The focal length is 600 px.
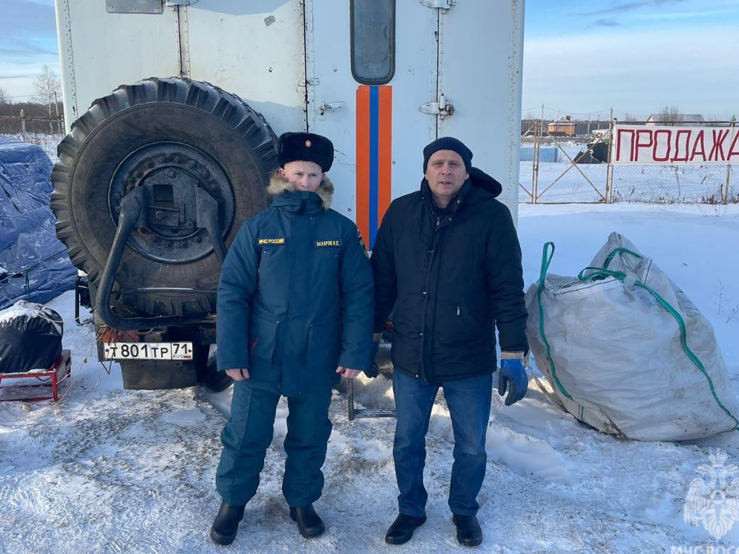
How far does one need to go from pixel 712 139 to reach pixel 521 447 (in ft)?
40.9

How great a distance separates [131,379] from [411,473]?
190 centimetres

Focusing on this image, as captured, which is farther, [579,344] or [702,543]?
[579,344]

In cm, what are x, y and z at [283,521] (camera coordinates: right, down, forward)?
(-41, 116, 288)

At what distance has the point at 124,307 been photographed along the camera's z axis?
11.0ft

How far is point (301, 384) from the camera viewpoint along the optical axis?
266 cm

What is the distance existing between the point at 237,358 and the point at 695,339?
2590 millimetres

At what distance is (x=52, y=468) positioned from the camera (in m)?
3.27

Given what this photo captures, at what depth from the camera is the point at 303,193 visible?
8.71 ft

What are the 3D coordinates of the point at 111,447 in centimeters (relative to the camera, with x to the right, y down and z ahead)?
(-151, 100, 354)

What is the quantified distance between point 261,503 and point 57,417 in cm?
175

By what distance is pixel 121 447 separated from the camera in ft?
11.6

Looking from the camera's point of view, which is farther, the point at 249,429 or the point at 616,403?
the point at 616,403

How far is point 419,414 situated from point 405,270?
26.6 inches

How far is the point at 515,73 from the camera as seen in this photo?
152 inches

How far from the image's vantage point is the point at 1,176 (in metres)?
6.66

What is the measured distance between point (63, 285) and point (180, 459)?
438cm

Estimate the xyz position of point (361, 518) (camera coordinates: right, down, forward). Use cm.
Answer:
(-4, 117, 295)

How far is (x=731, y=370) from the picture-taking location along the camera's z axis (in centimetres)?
458

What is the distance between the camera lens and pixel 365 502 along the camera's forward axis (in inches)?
121
